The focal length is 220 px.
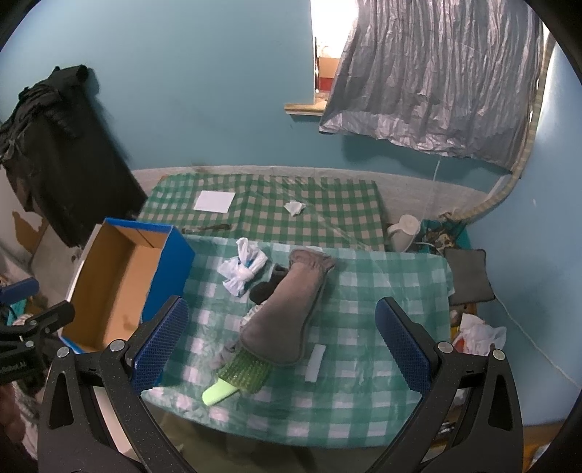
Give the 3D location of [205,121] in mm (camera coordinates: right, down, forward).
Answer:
(-323, -484, 830)

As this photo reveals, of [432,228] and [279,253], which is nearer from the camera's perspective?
[279,253]

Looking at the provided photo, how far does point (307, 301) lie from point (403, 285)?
0.697 feet

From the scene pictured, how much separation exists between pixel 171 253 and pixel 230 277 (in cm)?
11.8

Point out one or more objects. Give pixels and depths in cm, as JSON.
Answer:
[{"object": "grey mitt", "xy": [287, 309], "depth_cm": 32.1}, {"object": "white sheet", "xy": [215, 201], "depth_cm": 100.4}, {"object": "knotted white plastic bag", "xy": [242, 271], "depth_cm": 40.6}, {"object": "small white strip", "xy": [315, 363], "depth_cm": 33.6}, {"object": "black sock", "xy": [267, 287], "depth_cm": 38.3}, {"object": "crumpled tissue", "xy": [294, 207], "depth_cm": 92.9}]

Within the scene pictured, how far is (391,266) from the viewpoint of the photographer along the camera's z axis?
419 millimetres

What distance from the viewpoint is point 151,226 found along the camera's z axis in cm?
39.1

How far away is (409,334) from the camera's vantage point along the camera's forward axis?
7.4 cm

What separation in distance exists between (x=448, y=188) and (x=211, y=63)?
1.200 m

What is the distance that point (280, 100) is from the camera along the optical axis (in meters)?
0.720

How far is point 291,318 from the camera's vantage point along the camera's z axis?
1.057ft

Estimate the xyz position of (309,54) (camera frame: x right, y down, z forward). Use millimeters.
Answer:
(89, -583, 545)

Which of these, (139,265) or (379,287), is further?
(139,265)

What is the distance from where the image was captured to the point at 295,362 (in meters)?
0.329

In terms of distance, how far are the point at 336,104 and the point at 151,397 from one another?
3.018 feet

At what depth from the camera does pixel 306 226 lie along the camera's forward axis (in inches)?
35.00

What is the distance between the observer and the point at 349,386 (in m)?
0.306

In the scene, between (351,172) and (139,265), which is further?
(351,172)
